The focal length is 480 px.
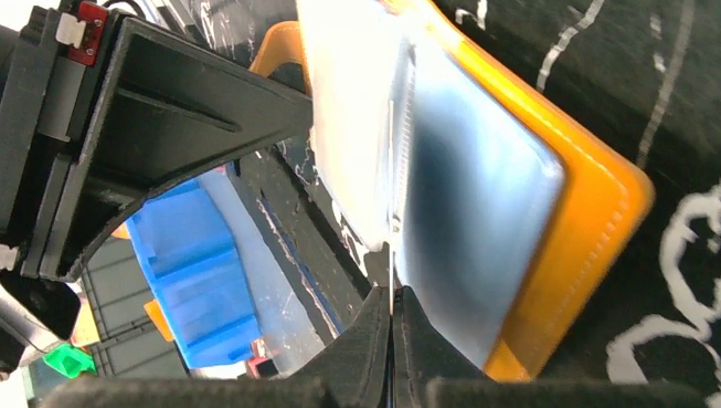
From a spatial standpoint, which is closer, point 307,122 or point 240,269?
point 307,122

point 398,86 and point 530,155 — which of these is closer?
point 530,155

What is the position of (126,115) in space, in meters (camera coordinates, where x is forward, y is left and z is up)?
(0.187, 0.087, 0.033)

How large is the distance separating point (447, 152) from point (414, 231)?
39 mm

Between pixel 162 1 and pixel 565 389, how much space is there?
0.549 m

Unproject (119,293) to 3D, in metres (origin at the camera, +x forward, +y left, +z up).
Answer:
(2.410, 1.174, -0.441)

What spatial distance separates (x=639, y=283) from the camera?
101 millimetres

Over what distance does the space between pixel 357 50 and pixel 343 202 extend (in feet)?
0.226

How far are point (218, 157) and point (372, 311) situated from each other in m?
0.118

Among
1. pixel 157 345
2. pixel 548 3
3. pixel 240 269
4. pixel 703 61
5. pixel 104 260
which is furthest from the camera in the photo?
pixel 104 260

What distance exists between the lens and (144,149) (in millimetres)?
195

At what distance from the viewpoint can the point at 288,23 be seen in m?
0.204

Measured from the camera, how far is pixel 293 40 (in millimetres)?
206

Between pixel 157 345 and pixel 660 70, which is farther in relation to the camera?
pixel 157 345

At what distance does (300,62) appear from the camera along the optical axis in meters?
0.213

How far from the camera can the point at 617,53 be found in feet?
0.294

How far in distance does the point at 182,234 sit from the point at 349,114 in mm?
511

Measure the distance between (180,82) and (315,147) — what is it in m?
0.060

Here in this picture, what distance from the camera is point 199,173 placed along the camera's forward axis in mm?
207

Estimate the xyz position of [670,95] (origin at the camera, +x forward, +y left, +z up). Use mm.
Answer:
(83, -56, 20)

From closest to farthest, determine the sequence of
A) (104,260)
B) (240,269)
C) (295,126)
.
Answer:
(295,126) < (240,269) < (104,260)

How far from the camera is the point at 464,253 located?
13.8 centimetres

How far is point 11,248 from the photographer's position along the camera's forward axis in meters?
0.174
